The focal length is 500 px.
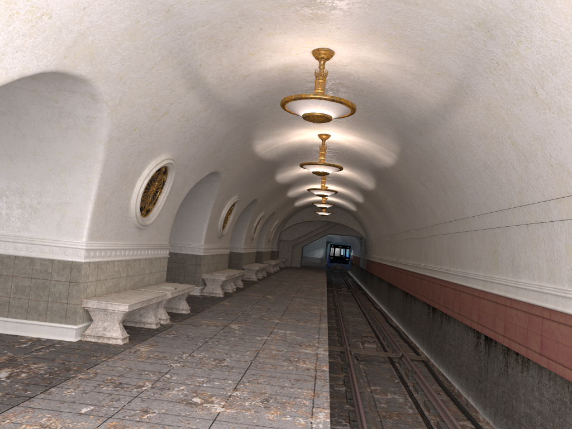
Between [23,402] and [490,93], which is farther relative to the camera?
[490,93]

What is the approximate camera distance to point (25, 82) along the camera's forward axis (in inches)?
201

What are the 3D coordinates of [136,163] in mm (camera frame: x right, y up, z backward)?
(-2092, 713, -6909)

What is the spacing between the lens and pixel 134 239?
7747mm

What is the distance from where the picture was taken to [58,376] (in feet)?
15.2

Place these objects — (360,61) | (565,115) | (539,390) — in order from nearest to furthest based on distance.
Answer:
(565,115) → (539,390) → (360,61)

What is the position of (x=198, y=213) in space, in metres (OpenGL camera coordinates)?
(-2.14, 0.02, -12.12)

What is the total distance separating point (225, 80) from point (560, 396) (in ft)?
18.6

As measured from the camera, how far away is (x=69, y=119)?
5.66 meters

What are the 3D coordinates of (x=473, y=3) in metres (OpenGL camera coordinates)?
(1.66, 1.86, -4.37)

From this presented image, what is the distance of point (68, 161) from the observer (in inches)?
239

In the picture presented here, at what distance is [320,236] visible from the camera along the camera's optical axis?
32.9 meters

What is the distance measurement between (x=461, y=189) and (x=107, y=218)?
18.7 feet

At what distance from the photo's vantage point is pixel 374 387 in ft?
31.0

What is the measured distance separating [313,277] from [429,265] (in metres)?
10.9

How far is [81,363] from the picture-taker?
514 cm

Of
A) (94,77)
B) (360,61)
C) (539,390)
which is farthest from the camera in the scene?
(360,61)

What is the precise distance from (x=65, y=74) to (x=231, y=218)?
385 inches

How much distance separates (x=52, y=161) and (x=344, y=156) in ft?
28.9

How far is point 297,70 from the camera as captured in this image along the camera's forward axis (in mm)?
7264

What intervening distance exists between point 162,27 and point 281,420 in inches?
153

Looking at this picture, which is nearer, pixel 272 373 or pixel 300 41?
pixel 272 373

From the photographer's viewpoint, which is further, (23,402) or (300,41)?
(300,41)
